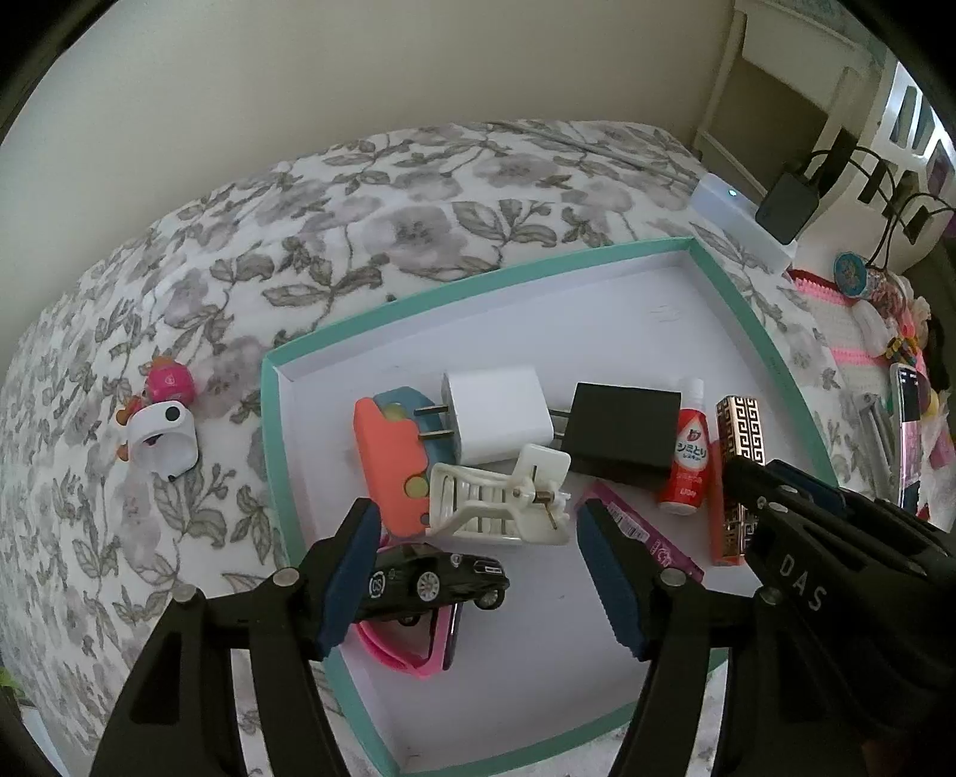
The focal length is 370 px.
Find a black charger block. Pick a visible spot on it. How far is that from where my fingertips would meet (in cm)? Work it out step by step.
Where the fingertips would meet: pixel (476, 506), depth ≈ 13.1 cm
Black charger block: pixel (622, 431), depth ≈ 15.0 cm
Ahead = object depth − fingertip depth = 15.0 − 13.1 = 1.9 cm
Right of the fingertips ≈ 6.3 cm
Down from the fingertips ≈ -2.6 cm
Total distance = √(ahead² + right² + down²) = √(1.9² + 6.3² + (-2.6)²) = 7.1 cm
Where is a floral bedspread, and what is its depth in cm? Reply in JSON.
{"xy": [419, 228], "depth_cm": 24.1}
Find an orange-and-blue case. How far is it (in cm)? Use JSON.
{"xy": [389, 461], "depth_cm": 15.9}
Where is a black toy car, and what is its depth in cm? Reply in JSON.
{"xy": [431, 577], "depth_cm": 10.6}
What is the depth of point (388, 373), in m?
0.199
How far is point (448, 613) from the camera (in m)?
0.136
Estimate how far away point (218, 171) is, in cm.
30.1
